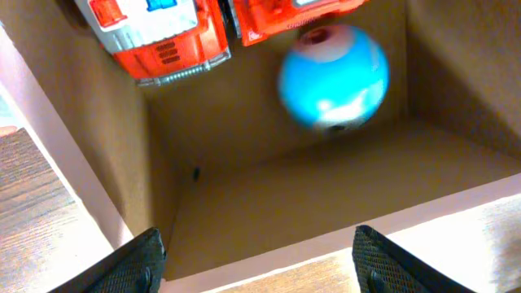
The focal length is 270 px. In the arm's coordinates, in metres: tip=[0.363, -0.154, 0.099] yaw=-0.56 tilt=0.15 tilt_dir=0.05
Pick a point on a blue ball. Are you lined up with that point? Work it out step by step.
Blue ball: pixel (334, 78)
Where the gripper would land: (242, 139)
Error right in the image ≈ 0.047 m
Error up in the image ≈ 0.049 m
Image right, in the arm's axes = (cos(yaw), sin(yaw)) = (cos(-0.56), sin(-0.56)) = (0.847, -0.531)
Image up, in the arm's axes = (-sin(yaw), cos(yaw)) = (0.531, 0.847)
Move = error right × image right + error up × image up = 0.047 × (0.847, -0.531) + 0.049 × (0.531, 0.847) = (0.066, 0.017) m
Goal = tip + move = (0.363, -0.154) + (0.066, 0.017) = (0.429, -0.137) m
Length of the move = √(0.066² + 0.017²) = 0.068 m
Lined up (within 0.02 m)? 0.068 ≥ 0.02, so no
